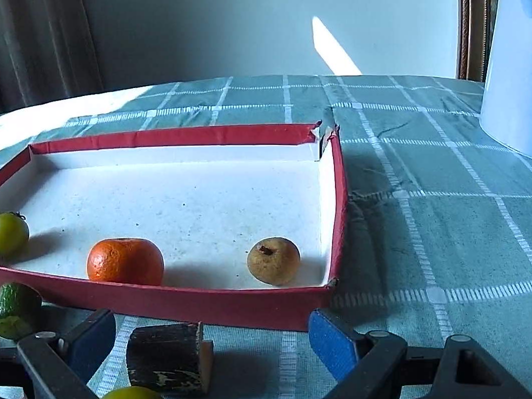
Does the green tomato at (9, 233) or the orange sit farther from the camera? Reply in plain English.
I think the green tomato.
Distance of the box from the lens (inches)? Reply in plain English.
Looks like 12 in.
